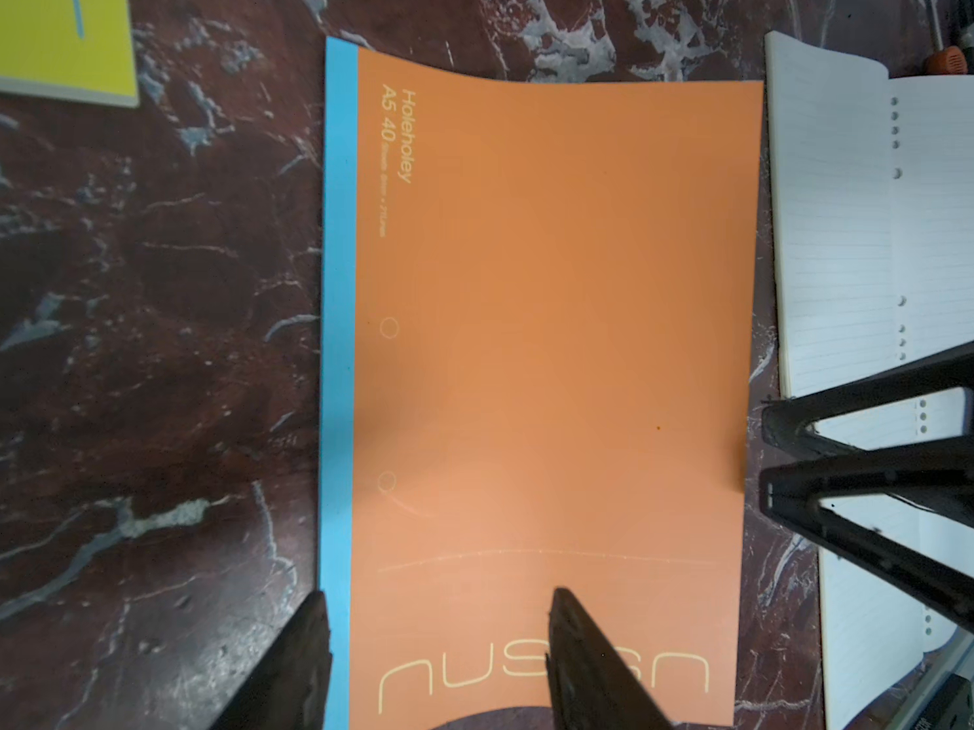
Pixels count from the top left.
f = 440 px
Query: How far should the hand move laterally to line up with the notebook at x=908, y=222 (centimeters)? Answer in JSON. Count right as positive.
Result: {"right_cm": 35.1}
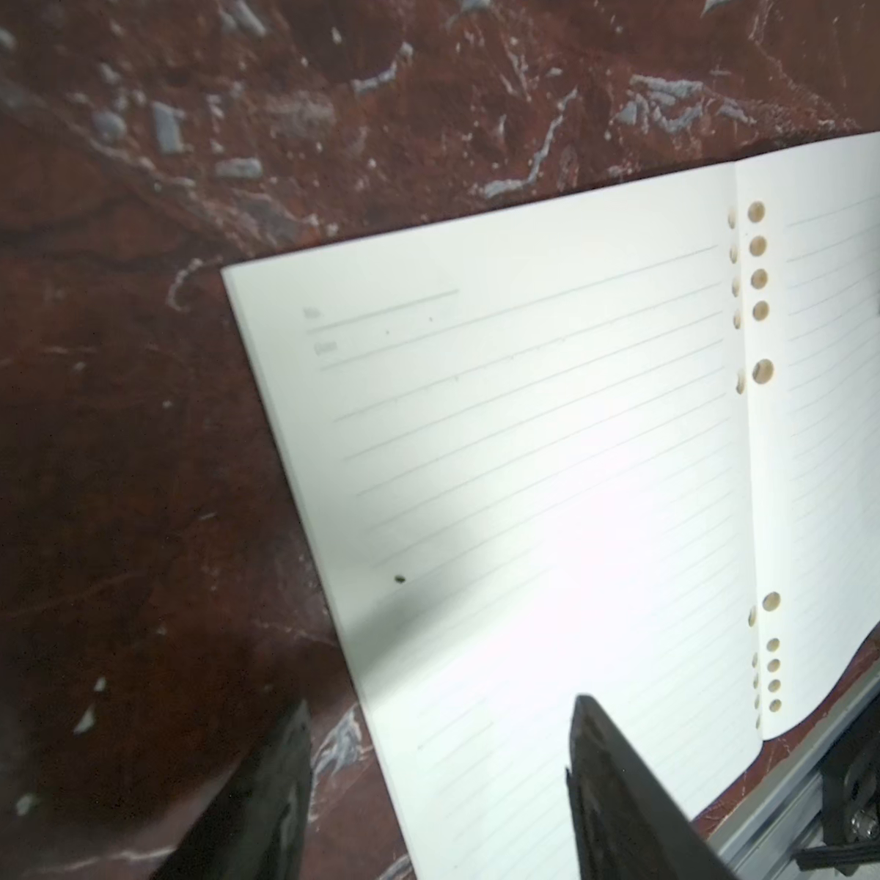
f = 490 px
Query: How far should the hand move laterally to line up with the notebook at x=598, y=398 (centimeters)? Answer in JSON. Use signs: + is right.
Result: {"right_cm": 4.5}
